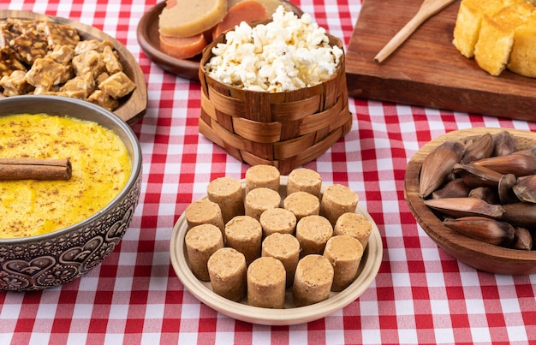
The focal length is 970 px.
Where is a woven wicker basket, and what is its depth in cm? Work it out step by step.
Pixel: (274, 119)
Edge pixels: (200, 115), (351, 121)
Span in pixels = √((351 − 200)² + (121 − 115)²) = 151 px
True span ≈ 13.4 cm
Distance = focal length × true span ÷ span in pixels = 970 × 13.4 ÷ 151 = 86.1 cm
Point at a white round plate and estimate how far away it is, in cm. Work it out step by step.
Pixel: (289, 308)
Edge pixels: (180, 279), (372, 281)
Span in pixels = √((372 − 180)² + (281 − 279)²) = 192 px
True span ≈ 14.6 cm
Distance = focal length × true span ÷ span in pixels = 970 × 14.6 ÷ 192 = 73.8 cm
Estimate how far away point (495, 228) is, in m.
0.729
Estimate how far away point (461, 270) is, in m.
0.794
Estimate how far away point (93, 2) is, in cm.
112.6
